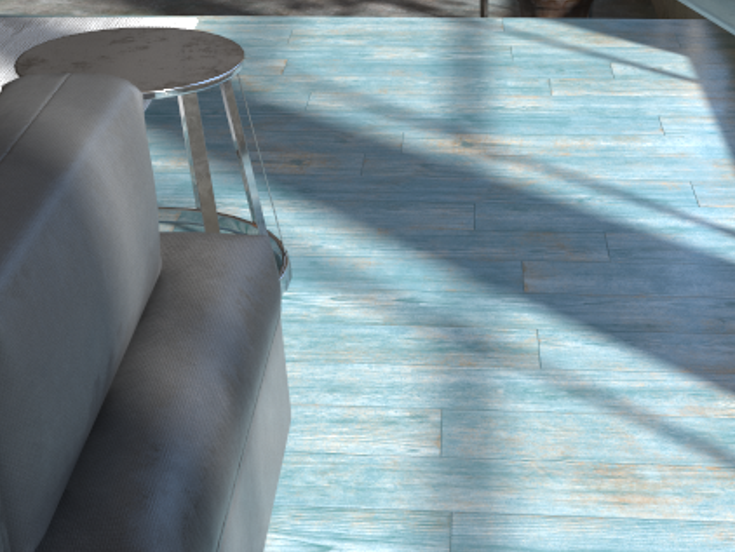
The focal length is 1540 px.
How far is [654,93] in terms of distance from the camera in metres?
4.30

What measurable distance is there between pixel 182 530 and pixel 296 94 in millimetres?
2664

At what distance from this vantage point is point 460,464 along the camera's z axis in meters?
2.55

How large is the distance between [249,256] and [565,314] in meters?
0.86

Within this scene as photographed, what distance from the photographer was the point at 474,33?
15.9 feet

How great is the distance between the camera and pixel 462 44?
4750 millimetres

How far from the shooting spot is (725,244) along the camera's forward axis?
11.0 feet

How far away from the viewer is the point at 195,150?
9.48 feet

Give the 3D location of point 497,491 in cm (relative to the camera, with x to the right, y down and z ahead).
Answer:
(21, 34, 247)

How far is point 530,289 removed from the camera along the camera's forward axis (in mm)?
3153

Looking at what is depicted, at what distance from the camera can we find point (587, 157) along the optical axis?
3845 mm

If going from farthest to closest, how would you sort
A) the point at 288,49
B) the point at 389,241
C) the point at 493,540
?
the point at 288,49, the point at 389,241, the point at 493,540

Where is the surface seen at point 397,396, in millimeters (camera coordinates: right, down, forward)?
(54, 213, 2755)

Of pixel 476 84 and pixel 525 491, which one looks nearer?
pixel 525 491

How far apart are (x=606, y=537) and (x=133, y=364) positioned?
0.79 metres

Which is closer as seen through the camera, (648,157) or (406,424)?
(406,424)

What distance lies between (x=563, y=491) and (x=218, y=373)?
0.68 m

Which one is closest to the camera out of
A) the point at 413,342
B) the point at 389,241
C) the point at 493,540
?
the point at 493,540

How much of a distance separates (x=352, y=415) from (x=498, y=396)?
0.88 ft

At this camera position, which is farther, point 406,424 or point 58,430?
point 406,424

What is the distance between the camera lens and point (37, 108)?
207cm

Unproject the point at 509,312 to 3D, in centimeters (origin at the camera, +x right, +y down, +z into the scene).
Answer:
(28, 7, 306)

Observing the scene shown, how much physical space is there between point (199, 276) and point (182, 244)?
0.37 ft
